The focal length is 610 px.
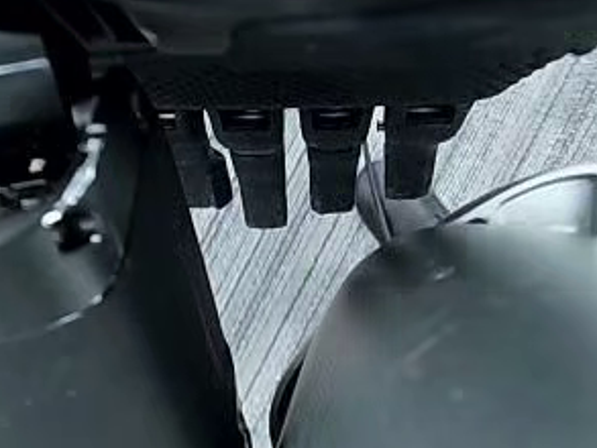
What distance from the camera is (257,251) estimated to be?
0.59 metres

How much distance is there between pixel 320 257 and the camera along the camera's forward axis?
58.0 cm

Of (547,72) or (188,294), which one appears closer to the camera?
(188,294)

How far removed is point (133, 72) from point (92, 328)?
0.03 metres

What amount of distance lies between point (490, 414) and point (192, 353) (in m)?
0.03

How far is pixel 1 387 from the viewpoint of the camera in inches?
2.45

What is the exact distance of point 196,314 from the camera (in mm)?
72

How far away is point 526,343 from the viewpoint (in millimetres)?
73

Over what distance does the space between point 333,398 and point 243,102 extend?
3.9cm

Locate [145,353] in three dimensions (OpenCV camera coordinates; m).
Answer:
(-0.017, 0.014, 0.065)

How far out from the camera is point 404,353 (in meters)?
0.08

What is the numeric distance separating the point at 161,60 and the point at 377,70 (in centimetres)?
2.3

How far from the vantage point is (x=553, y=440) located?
0.06m

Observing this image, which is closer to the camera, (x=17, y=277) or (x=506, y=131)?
(x=17, y=277)

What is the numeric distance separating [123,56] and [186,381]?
1.44 inches

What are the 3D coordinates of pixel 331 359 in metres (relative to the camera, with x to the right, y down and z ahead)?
(0.005, 0.020, 0.088)

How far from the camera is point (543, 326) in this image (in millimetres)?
74

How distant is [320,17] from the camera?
57 millimetres

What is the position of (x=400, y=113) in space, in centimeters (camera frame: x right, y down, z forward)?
(1.8, -1.9, 11.1)

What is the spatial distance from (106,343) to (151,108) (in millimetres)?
25
